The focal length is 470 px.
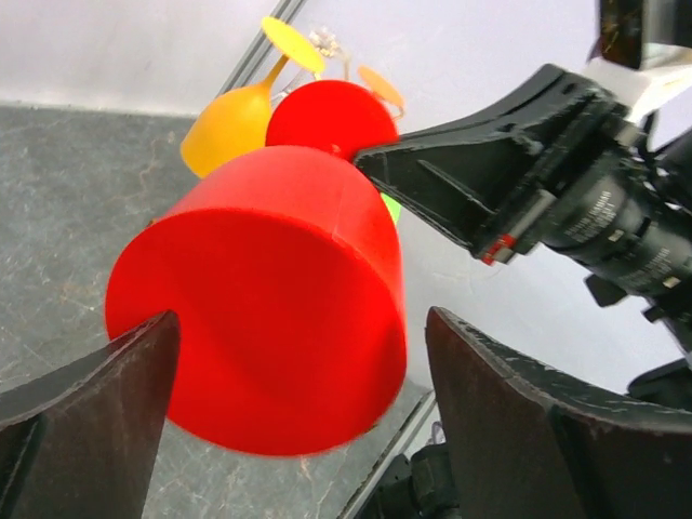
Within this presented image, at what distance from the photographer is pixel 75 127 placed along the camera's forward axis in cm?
67.8

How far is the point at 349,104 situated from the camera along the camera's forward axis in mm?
242

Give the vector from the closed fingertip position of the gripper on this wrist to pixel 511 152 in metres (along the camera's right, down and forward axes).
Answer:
(0.097, -0.073, 0.094)

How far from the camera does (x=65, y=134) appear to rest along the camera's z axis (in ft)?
2.143

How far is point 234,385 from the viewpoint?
0.130m

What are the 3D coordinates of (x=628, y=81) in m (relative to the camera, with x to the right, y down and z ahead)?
(0.138, -0.088, 0.239)

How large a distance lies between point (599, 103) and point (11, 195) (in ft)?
1.981

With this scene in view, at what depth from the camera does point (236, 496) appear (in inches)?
19.62

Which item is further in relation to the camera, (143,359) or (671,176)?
(671,176)

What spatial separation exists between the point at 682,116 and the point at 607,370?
15.15 inches

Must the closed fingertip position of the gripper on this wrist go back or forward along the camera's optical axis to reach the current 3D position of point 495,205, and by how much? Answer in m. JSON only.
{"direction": "forward", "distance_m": 0.109}

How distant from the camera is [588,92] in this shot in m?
0.226

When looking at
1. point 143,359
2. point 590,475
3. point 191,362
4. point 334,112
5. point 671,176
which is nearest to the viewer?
point 590,475

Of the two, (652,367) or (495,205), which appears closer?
(495,205)

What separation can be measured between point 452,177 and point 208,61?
0.765 meters

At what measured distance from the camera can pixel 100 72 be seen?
71.1 cm

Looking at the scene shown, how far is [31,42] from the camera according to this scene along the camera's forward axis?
597 millimetres

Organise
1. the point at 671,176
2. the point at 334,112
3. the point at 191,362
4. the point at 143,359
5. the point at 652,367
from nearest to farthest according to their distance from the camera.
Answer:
the point at 143,359 → the point at 191,362 → the point at 334,112 → the point at 671,176 → the point at 652,367

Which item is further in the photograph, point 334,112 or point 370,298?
point 334,112

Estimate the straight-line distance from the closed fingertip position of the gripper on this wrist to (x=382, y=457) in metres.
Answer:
0.621

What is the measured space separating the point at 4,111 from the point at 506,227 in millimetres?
678

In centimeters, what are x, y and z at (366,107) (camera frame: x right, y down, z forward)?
(1.0, -7.9, 24.3)

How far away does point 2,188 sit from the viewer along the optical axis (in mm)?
528

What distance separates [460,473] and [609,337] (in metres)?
0.767

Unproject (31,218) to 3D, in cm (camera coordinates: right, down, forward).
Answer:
(-37.8, -4.9, 53.2)

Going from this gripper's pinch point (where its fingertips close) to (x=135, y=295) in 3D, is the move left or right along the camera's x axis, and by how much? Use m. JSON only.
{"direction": "left", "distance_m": 0.042}

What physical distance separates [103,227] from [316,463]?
1.373 feet
